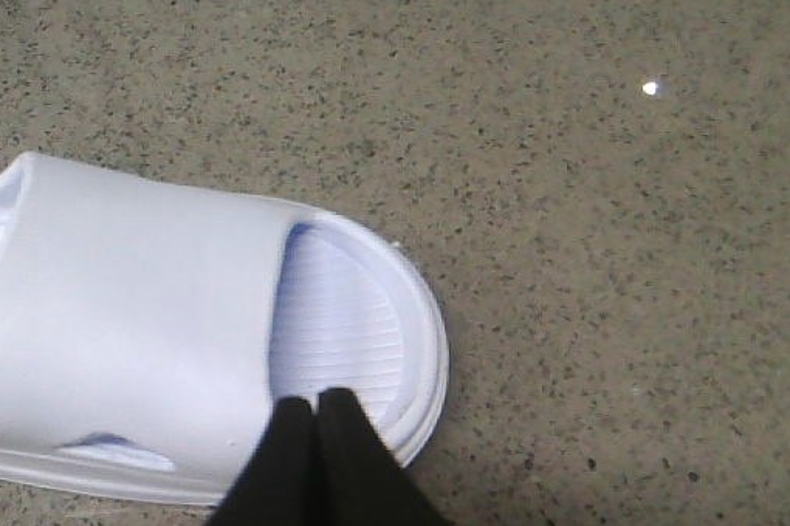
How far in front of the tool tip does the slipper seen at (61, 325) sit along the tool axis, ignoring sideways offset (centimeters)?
7.5 cm.

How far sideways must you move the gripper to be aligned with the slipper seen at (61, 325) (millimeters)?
Left by 64 mm.

